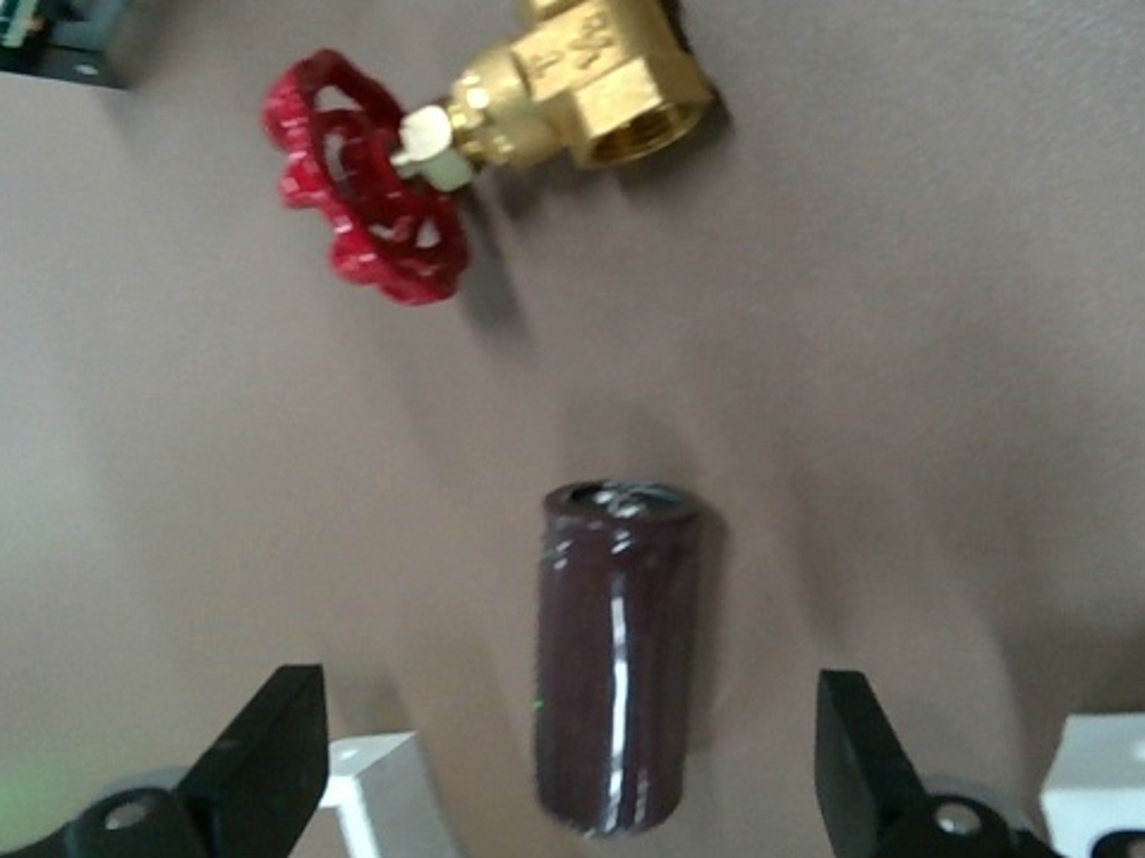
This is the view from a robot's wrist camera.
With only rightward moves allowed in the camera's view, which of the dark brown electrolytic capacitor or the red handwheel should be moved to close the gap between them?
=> the red handwheel
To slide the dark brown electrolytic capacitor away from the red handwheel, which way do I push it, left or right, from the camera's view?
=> right
